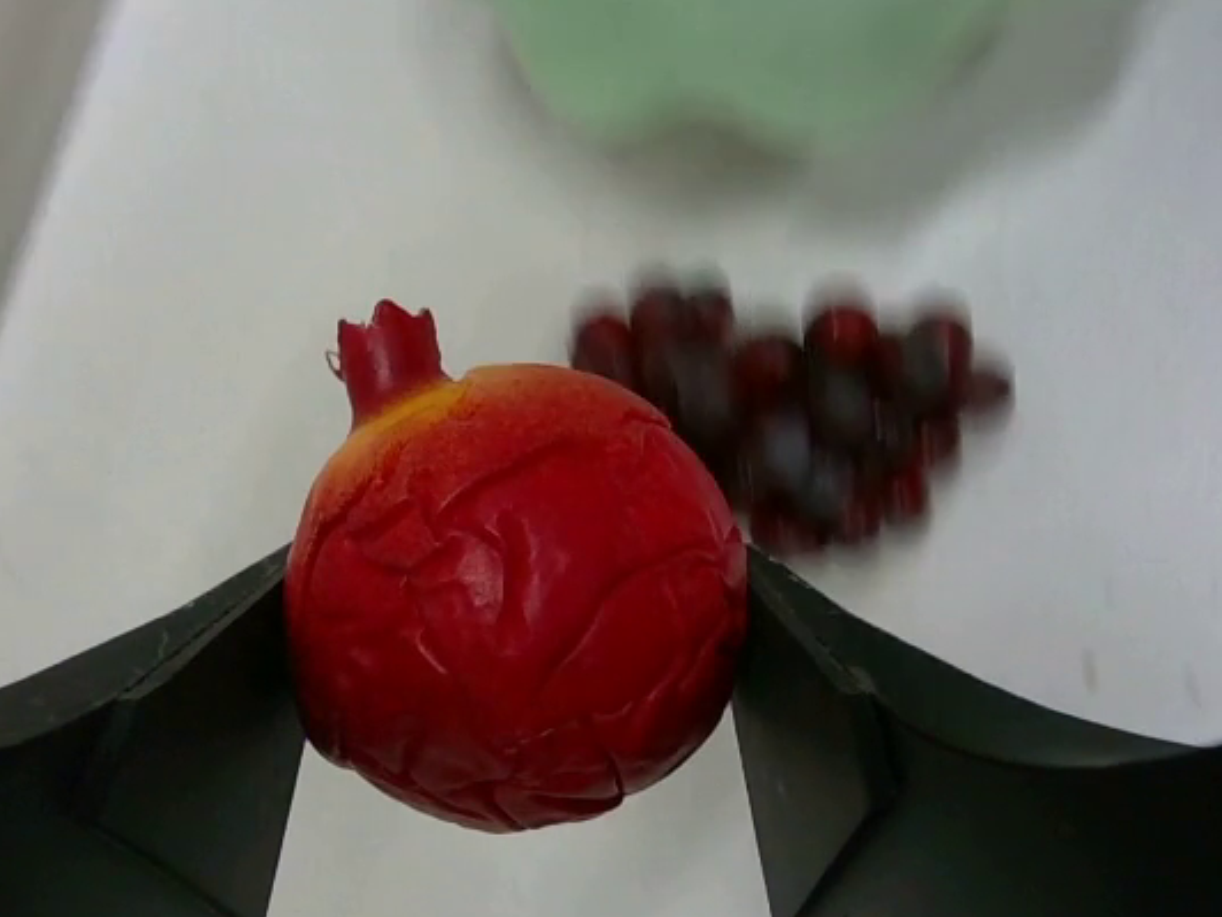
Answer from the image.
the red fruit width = 2.3 inches
